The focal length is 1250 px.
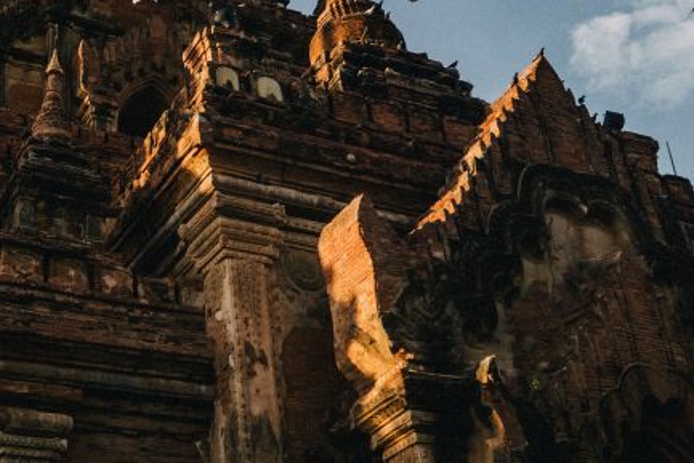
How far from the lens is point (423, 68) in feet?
62.9

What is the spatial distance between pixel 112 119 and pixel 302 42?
9045mm

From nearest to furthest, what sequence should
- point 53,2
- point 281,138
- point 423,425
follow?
point 423,425 < point 281,138 < point 53,2

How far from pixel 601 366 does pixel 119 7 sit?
16264 mm

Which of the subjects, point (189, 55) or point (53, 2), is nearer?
point (189, 55)

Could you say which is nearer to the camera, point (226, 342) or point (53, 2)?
point (226, 342)

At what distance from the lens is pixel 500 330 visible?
1162 cm

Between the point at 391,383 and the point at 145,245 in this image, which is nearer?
the point at 391,383

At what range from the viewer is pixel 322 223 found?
12982 millimetres

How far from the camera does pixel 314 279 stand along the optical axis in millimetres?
12521

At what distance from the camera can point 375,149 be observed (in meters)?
13.9

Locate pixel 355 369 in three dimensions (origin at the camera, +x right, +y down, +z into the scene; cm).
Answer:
(5, 120, 1121)

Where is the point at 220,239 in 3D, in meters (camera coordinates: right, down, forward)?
(-1.23, 0.08, 12.13)

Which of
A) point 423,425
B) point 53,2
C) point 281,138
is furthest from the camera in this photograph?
point 53,2

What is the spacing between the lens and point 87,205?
40.5 ft

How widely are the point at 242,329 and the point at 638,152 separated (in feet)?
17.1

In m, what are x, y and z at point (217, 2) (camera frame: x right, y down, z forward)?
(-2.71, -4.83, 25.96)

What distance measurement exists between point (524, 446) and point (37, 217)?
4.96 metres

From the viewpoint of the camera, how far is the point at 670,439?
11.7m

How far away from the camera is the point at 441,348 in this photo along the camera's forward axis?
1080cm

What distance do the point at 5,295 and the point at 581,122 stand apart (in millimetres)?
6443

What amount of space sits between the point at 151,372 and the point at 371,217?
2.43 metres

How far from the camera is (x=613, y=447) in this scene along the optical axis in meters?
10.9
